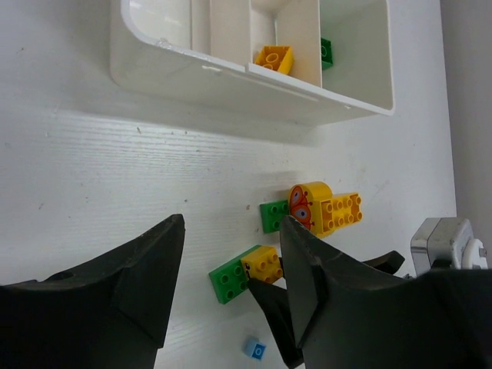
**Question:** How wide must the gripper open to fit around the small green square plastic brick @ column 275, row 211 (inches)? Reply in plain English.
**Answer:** The small green square plastic brick @ column 275, row 211 is approximately 1.2 inches in width.

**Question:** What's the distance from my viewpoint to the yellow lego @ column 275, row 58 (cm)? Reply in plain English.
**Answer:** The yellow lego @ column 275, row 58 appears at a camera distance of 31.5 centimetres.

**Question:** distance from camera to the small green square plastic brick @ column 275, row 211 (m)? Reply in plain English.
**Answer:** Measured from the camera, the small green square plastic brick @ column 275, row 211 is 0.320 metres away.

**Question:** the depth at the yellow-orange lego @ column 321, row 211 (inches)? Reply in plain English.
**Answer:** The yellow-orange lego @ column 321, row 211 sits 11.0 inches from the camera.

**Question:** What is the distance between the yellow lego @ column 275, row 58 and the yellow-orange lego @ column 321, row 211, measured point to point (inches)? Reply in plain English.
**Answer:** Straight-line distance, the yellow lego @ column 275, row 58 to the yellow-orange lego @ column 321, row 211: 6.6 inches.

